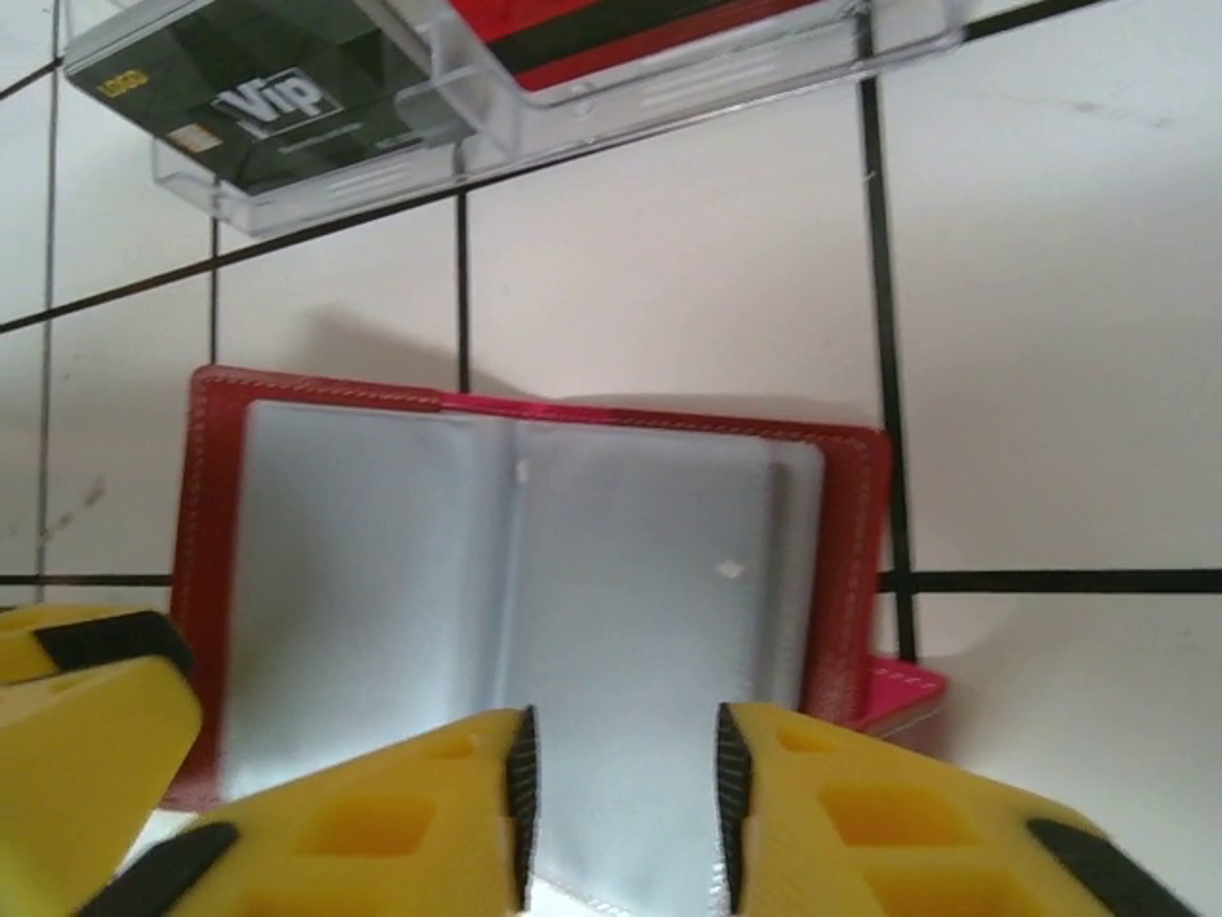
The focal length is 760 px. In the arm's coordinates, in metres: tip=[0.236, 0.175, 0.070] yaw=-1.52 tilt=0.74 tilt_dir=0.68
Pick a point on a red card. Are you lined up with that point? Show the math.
Red card: pixel (611, 29)
Going straight down, the gripper lands at: (761, 680)
Offset right in the image ≈ -0.024 m
Offset up in the image ≈ 0.133 m
Image right, in the arm's axes = (cos(yaw), sin(yaw)) = (cos(-1.52), sin(-1.52)) = (0.051, -0.999)
Image up, in the arm's axes = (-sin(yaw), cos(yaw)) = (0.999, 0.051)
Move = offset right * image right + offset up * image up = -0.024 * (0.051, -0.999) + 0.133 * (0.999, 0.051) = (0.132, 0.031) m
Target = tip + move = (0.236, 0.175) + (0.132, 0.031) = (0.368, 0.206) m
Distance to move = sqrt(0.132^2 + 0.031^2) = 0.136 m
Lined up (within 0.02 m)? 0.136 >= 0.02, so no
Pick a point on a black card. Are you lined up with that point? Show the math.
Black card: pixel (270, 106)
Going straight down, the gripper lands at: (761, 680)
Offset right in the image ≈ -0.107 m
Offset up in the image ≈ 0.133 m
Image right, in the arm's axes = (cos(yaw), sin(yaw)) = (cos(-1.52), sin(-1.52)) = (0.051, -0.999)
Image up, in the arm's axes = (-sin(yaw), cos(yaw)) = (0.999, 0.051)
Move = offset right * image right + offset up * image up = -0.107 * (0.051, -0.999) + 0.133 * (0.999, 0.051) = (0.127, 0.114) m
Target = tip + move = (0.236, 0.175) + (0.127, 0.114) = (0.363, 0.289) m
Distance to move = sqrt(0.127^2 + 0.114^2) = 0.171 m
Lined up (within 0.02 m)? 0.171 >= 0.02, so no
